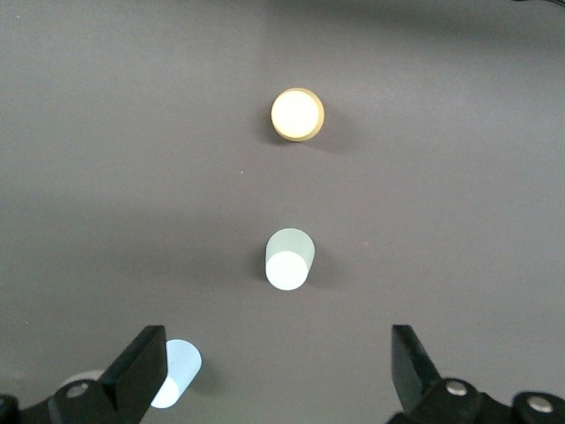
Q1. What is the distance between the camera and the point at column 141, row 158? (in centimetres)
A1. 58.3 centimeters

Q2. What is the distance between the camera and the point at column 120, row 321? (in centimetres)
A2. 64.6 centimeters

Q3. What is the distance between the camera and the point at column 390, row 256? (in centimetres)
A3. 58.8 centimeters

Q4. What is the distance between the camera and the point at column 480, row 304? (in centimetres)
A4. 59.4 centimeters

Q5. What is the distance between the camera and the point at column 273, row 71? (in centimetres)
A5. 54.2 centimeters

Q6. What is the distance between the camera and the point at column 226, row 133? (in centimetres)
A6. 56.6 centimeters

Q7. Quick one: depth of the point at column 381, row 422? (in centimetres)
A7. 65.3 centimeters

